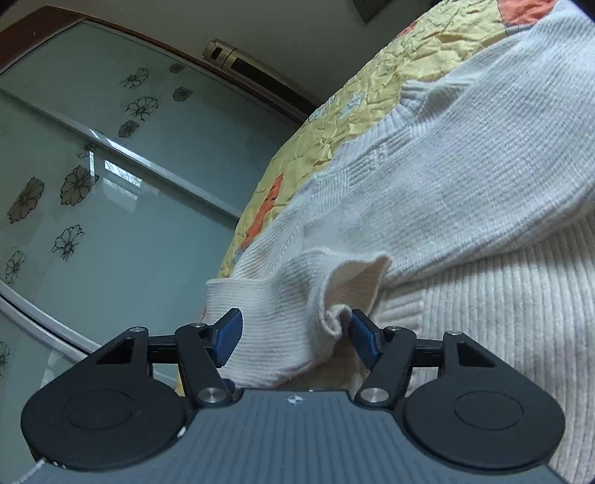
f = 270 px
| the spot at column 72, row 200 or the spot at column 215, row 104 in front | spot at column 72, row 200 |
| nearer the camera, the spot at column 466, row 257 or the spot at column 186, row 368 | spot at column 186, row 368 |
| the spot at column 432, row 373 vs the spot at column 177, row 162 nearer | spot at column 432, row 373 |
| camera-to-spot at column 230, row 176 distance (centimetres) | 117 |
